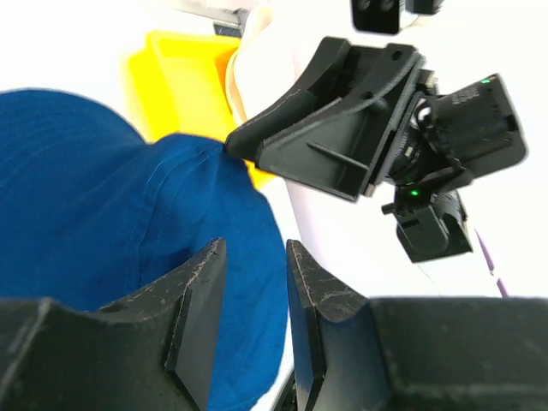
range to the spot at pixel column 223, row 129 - 23.8 inches.
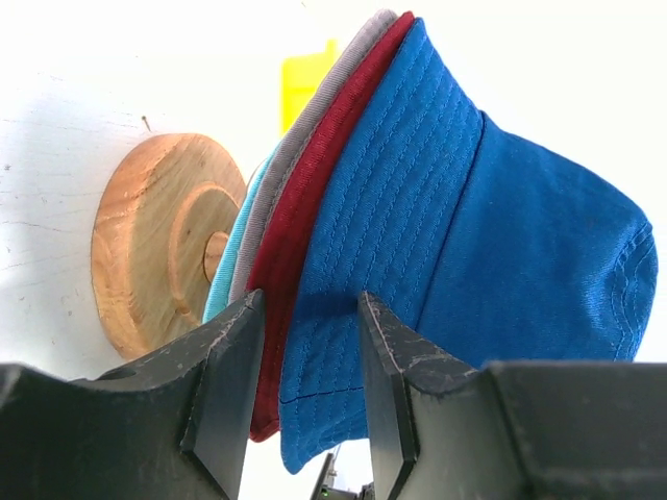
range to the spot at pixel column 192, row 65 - 11.1 inches.
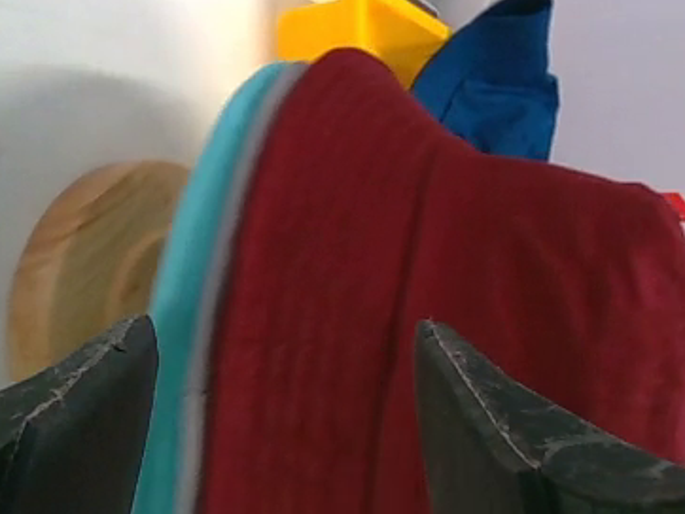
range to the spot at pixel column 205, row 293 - 7.9 inches.
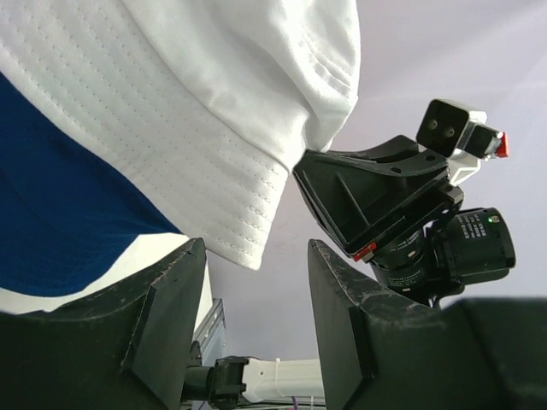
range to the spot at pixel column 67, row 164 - 6.5 inches.
